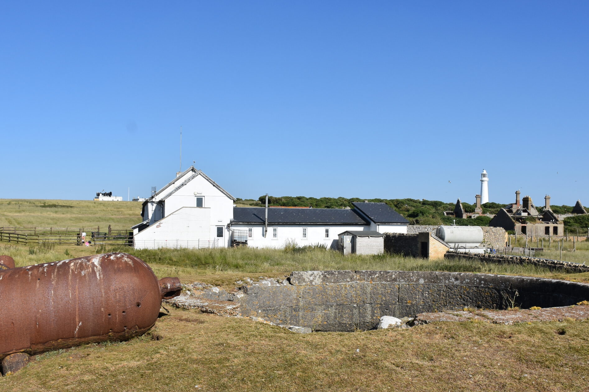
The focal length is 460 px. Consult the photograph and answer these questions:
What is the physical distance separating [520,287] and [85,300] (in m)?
11.3

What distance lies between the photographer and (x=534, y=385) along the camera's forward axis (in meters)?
5.26

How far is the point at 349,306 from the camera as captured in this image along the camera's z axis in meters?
13.9

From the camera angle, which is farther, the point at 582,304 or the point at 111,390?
the point at 582,304

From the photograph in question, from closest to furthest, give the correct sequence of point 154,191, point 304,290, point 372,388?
point 372,388
point 304,290
point 154,191

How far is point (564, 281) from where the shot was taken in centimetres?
1176

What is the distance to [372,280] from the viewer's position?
1455 centimetres

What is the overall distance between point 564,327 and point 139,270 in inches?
270

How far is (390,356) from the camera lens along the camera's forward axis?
20.8ft

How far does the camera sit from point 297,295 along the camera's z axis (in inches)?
537

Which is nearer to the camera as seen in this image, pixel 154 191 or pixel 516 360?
pixel 516 360

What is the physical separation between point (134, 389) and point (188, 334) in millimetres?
2453

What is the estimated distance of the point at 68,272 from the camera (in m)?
6.70

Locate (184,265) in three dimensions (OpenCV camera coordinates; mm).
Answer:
(-4968, 3155, 20882)

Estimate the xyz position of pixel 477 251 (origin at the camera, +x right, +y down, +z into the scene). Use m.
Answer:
(9.61, 2.96, 24.12)

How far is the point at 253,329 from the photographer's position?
324 inches

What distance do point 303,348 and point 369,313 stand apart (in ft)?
24.7

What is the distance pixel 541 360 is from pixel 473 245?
846 inches

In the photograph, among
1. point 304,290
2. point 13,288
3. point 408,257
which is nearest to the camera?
point 13,288

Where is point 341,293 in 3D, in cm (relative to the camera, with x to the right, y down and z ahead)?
(142, 297, 1394)

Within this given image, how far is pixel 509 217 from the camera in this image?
41761 millimetres

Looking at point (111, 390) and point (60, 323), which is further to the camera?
point (60, 323)

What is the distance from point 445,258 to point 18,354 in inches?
742
